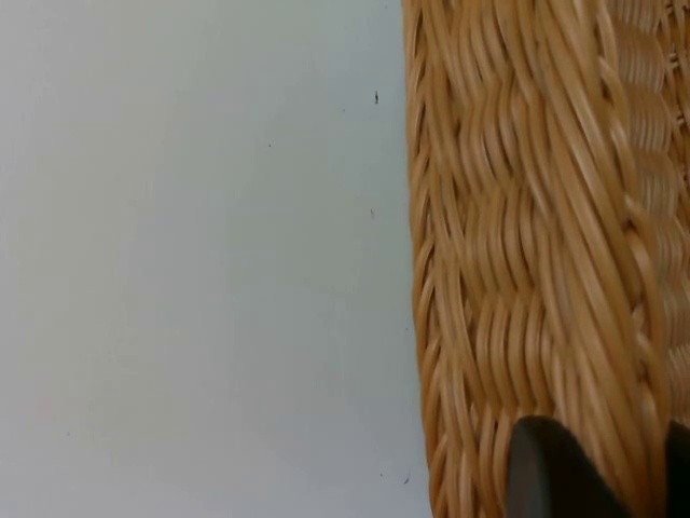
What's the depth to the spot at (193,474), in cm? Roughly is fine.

24 cm

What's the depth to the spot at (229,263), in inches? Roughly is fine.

10 in

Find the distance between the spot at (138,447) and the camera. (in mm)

236 mm

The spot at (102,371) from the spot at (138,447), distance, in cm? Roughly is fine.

3 cm

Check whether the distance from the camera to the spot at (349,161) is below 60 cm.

yes

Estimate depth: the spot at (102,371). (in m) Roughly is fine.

0.23 m

